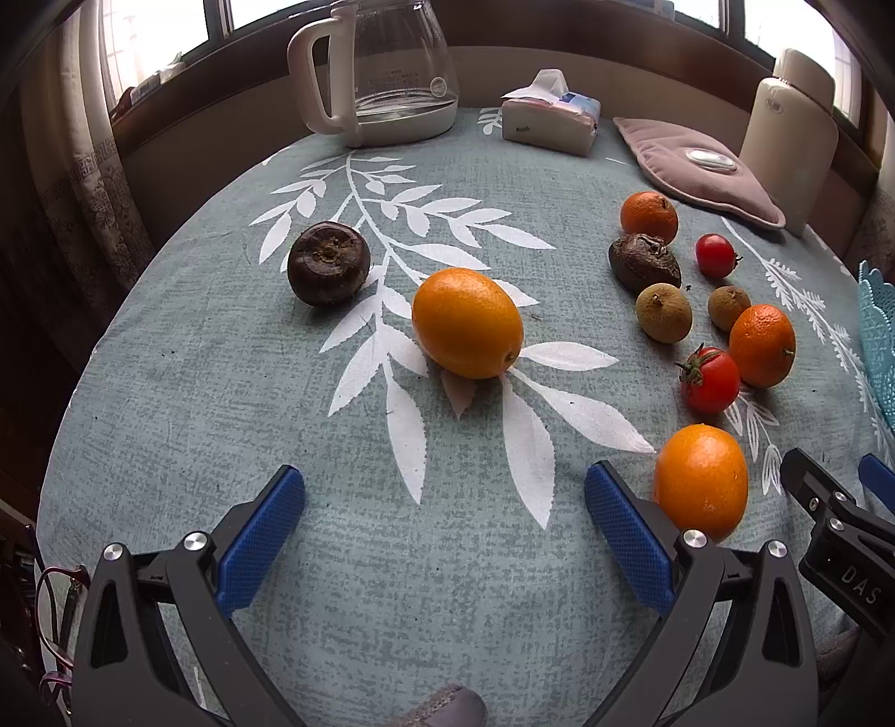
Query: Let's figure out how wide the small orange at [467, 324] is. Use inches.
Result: about 1.7 in
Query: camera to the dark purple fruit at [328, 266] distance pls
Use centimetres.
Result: about 14.9 cm
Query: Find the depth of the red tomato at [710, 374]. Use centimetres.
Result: about 10.5 cm
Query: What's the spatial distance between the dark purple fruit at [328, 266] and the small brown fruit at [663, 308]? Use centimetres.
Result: about 15.3 cm
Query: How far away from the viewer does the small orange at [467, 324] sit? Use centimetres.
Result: about 11.2 cm
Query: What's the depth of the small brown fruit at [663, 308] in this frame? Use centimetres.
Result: about 12.7 cm
